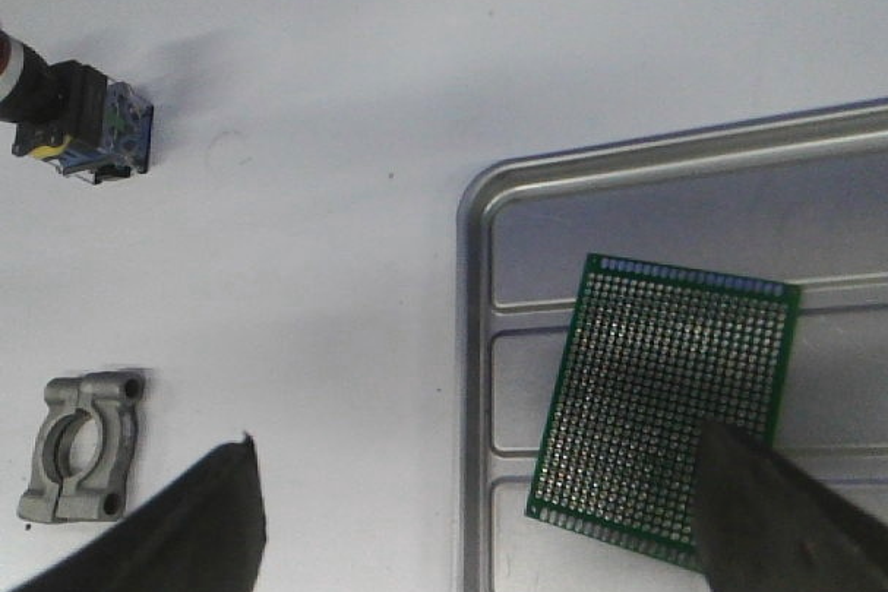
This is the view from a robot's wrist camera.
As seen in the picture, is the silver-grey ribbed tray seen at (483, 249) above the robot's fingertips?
yes
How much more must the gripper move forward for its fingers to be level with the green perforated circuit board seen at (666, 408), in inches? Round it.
3
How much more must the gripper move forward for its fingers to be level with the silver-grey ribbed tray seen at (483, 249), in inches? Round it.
5
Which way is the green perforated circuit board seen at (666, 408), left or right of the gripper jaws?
right
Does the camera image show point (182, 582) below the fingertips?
yes
